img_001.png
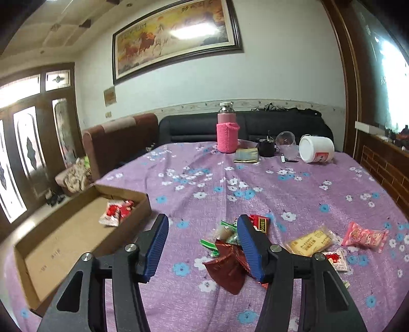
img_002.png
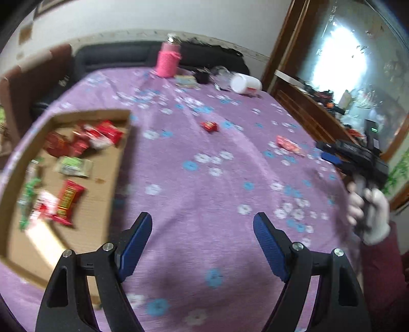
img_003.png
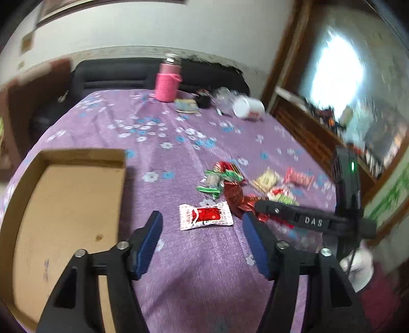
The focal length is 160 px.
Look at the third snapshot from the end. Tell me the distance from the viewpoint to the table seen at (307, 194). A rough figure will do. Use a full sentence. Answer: The table seen at (307, 194) appears at a camera distance of 28 cm.
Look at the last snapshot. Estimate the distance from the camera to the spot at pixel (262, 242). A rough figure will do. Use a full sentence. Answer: The z-distance from the camera to the spot at pixel (262, 242) is 8 cm.
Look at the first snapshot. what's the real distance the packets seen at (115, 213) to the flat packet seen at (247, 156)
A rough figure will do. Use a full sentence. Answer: A string stretched from the packets seen at (115, 213) to the flat packet seen at (247, 156) would measure 42 cm.
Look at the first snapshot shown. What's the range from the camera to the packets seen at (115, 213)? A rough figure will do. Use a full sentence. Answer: The picture puts the packets seen at (115, 213) at a depth of 27 cm.
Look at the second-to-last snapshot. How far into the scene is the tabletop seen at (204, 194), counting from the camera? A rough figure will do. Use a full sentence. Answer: The tabletop seen at (204, 194) lies at roughly 23 cm from the camera.
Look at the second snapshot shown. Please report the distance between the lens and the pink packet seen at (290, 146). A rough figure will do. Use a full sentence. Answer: The estimated depth of the pink packet seen at (290, 146) from the camera is 38 cm.
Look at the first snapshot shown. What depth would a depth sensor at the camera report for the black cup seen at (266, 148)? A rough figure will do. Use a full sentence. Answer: Seen from the camera, the black cup seen at (266, 148) lies at a depth of 50 cm.
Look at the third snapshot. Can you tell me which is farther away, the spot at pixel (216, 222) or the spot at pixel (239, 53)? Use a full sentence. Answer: Given the spot at pixel (216, 222) and the spot at pixel (239, 53), the farther one from the lens is the spot at pixel (239, 53).
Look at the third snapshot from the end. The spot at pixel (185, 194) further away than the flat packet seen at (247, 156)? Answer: No
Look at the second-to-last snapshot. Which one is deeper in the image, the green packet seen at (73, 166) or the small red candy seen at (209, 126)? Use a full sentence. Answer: Of the small red candy seen at (209, 126) and the green packet seen at (73, 166), the camera is farther from the small red candy.
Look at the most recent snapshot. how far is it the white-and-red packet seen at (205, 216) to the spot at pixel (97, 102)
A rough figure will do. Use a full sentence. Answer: The distance of the white-and-red packet seen at (205, 216) from the spot at pixel (97, 102) is about 53 cm.
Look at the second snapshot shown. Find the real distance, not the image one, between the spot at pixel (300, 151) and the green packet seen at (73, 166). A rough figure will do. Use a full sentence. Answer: The real-world distance between the spot at pixel (300, 151) and the green packet seen at (73, 166) is approximately 52 cm.
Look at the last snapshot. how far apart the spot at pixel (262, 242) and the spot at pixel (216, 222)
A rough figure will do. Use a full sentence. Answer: In the real scene, the spot at pixel (262, 242) and the spot at pixel (216, 222) are separated by 15 cm, point to point.
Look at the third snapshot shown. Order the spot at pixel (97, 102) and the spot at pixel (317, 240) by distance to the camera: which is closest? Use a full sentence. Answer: Between the spot at pixel (97, 102) and the spot at pixel (317, 240), the one closer to the camera is the spot at pixel (317, 240).
